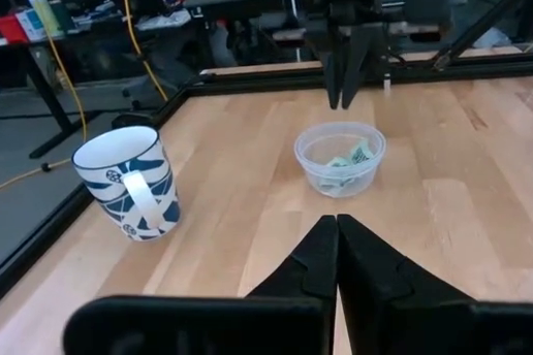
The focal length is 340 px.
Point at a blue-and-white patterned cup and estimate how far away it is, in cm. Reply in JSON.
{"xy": [118, 172], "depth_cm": 31.1}
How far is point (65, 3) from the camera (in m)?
1.944
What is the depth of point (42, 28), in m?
1.946
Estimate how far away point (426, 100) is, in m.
0.580
